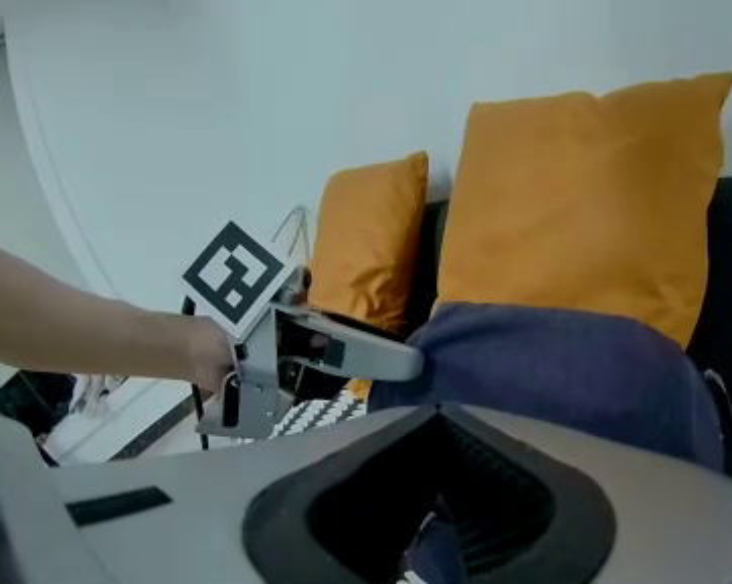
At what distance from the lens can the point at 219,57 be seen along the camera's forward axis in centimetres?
123.1

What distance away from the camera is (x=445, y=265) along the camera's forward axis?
0.443 meters

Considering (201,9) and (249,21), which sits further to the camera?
(201,9)

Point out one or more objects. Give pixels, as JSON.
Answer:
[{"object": "backpack", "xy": [569, 370]}]

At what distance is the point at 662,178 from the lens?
180mm

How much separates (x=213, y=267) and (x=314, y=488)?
0.580 ft

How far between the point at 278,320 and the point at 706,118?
1.394 ft

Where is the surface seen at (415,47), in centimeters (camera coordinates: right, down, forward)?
(7.5, -48.0, 48.6)

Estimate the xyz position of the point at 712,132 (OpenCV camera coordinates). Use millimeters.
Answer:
(316, -145, 144)

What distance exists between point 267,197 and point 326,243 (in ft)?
3.276

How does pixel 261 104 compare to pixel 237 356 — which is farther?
pixel 261 104

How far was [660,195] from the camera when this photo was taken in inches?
7.19

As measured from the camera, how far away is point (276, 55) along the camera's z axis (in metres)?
0.872

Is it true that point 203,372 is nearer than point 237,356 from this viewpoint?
No

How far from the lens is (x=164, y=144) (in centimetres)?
151.8

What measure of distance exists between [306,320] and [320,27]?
829 mm

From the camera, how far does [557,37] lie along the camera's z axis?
0.291 m

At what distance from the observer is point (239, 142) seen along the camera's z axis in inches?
66.15
